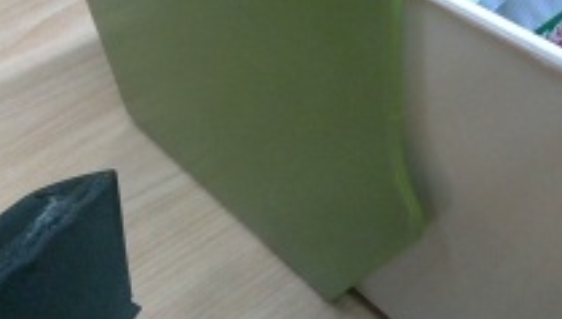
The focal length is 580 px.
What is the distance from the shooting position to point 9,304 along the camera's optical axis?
0.219ft

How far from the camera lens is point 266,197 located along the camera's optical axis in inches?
6.74

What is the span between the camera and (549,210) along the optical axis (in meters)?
0.083

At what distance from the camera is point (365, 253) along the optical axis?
0.458ft

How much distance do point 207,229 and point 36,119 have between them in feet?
0.317

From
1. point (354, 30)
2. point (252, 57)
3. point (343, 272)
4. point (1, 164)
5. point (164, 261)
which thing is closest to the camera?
point (354, 30)

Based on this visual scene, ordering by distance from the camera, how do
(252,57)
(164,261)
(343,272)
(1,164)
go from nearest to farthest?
(252,57)
(343,272)
(164,261)
(1,164)

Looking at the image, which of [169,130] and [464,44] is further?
[169,130]

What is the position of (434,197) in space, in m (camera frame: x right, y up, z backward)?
(0.030, -0.007, -0.109)

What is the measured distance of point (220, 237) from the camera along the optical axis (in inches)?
7.95

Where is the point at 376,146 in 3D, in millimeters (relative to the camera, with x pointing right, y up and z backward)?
(19, 3, -111)

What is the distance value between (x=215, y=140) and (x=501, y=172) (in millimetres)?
107

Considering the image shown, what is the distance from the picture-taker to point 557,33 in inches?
6.22

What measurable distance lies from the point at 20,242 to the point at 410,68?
62 mm

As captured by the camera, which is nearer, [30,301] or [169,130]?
[30,301]

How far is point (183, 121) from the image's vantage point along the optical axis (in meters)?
0.193

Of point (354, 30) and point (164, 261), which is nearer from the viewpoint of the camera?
point (354, 30)

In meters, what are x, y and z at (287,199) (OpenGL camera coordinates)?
(0.002, -0.011, -0.160)

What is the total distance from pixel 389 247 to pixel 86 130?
157mm

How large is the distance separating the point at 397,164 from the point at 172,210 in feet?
0.402

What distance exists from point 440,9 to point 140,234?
152 mm

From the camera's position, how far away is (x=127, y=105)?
23.5cm

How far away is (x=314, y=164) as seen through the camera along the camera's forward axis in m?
0.136
